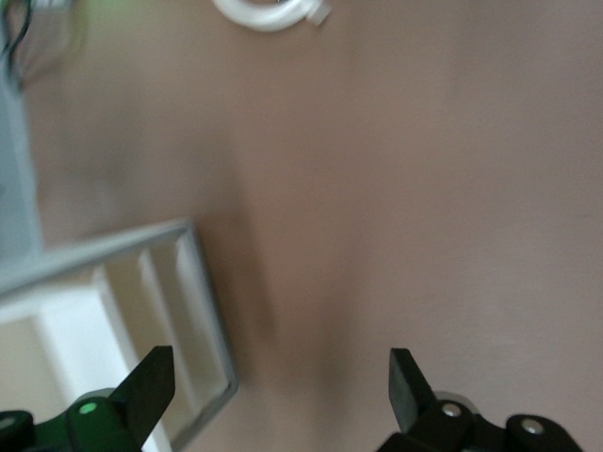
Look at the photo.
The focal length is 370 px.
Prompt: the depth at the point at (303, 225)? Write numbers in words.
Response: Forty-five centimetres

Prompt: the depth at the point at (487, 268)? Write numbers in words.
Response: Thirty-six centimetres

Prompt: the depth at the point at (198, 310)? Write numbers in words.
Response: Fifty-five centimetres

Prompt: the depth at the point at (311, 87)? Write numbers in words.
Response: Forty centimetres

